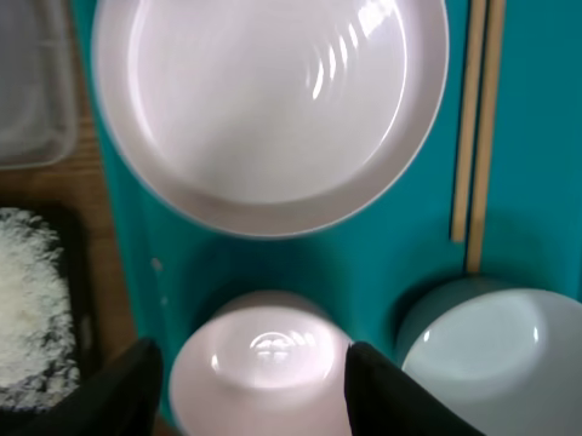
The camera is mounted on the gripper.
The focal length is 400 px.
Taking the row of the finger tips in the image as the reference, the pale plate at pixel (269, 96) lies above it.
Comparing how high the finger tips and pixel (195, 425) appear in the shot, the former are higher.
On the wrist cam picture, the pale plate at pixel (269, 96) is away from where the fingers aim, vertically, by 1.4 in up.
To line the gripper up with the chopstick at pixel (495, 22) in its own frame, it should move 5.1 in to the right and 3.0 in up.
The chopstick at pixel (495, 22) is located 8.8 in from the end effector's fingertips.
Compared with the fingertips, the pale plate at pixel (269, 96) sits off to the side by 0.3 in to the right.
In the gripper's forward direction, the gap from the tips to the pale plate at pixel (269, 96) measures 6.6 in.
